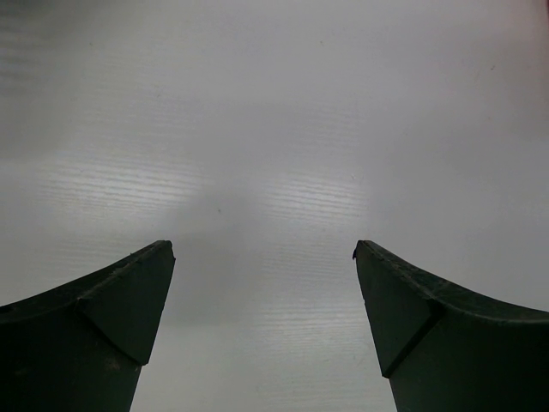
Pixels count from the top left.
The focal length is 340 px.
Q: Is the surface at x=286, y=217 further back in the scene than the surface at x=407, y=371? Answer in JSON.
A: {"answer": true}
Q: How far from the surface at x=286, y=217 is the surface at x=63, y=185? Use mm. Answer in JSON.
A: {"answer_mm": 172}
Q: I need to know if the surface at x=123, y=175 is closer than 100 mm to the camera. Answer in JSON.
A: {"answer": false}
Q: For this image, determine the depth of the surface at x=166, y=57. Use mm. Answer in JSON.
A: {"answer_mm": 262}
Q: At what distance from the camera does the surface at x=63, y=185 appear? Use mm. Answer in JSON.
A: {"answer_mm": 246}
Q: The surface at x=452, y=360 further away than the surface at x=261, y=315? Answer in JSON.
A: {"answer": false}
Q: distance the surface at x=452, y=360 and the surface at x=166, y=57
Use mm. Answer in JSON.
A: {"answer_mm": 274}
